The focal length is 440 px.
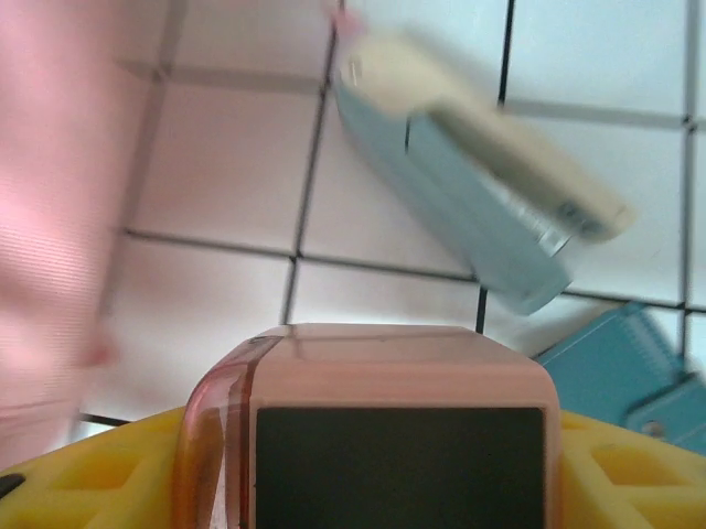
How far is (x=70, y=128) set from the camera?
25.8 cm

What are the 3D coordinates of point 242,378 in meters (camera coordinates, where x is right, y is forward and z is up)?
(-0.017, 0.068, -0.017)

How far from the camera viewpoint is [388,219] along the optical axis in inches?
9.28

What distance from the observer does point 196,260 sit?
0.239 m

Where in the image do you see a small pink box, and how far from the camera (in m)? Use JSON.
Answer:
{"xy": [397, 369], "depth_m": 0.068}

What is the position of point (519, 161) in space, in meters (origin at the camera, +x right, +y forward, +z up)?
(0.077, 0.202, 0.050)

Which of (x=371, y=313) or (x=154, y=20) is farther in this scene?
(x=154, y=20)

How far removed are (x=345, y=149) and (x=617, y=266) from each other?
157mm

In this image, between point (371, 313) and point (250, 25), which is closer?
point (371, 313)

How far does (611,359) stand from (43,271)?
303 mm

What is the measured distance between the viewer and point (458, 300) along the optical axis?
8.90 inches

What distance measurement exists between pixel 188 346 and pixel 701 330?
263 mm

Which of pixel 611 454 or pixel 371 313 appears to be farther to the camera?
pixel 371 313

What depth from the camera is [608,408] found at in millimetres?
200

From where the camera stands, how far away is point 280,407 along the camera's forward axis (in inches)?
2.56

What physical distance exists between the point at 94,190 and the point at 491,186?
219 mm

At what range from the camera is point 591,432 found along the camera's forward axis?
0.075 metres

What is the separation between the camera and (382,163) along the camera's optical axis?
0.215 metres
